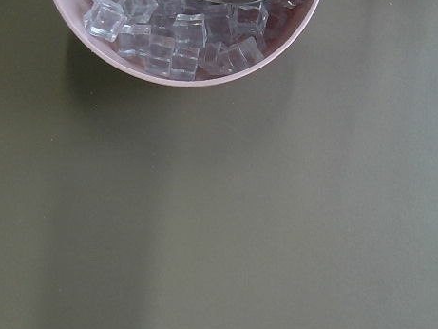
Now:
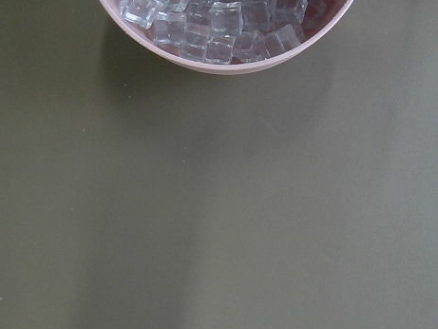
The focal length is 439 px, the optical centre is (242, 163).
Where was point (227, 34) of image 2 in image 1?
[191, 46]
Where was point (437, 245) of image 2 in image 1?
[393, 238]
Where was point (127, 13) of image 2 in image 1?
[92, 27]
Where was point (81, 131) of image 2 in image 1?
[49, 140]
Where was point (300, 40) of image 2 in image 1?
[263, 52]
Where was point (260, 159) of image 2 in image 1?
[228, 162]
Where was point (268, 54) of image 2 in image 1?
[232, 66]
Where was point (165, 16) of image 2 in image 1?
[130, 29]
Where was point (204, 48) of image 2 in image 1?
[169, 60]
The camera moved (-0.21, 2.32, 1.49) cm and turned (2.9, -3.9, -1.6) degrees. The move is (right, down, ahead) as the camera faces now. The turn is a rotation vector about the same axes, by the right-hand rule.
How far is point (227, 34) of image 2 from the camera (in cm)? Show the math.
In image 1: (191, 46)
Lens distortion: small
Without the rotation = (191, 46) rotated by (-2.9, 3.9, 1.6) degrees = (224, 69)
Disparity in y = 69 - 34 = 35 px
Pixels from centre = 69 - 163 = -94 px
Depth = (focal length · move down - pixels from centre · move ahead) / disparity = (439 · 2.32 - (-94) · 1.49) / 35 = (1018.48 - (-140.06)) / 35 = 1158.54 / 35 = 33.1 cm
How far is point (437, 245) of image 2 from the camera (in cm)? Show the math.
In image 1: (393, 238)
Lens distortion: small
Without the rotation = (393, 238) rotated by (-2.9, 3.9, 1.6) degrees = (426, 268)
Disparity in y = 268 - 245 = 23 px
Pixels from centre = 268 - 163 = 105 px
Depth = (focal length · move down - pixels from centre · move ahead) / disparity = (439 · 2.32 - 105 · 1.49) / 23 = (1018.48 - 156.45) / 23 = 862.03 / 23 = 37.5 cm
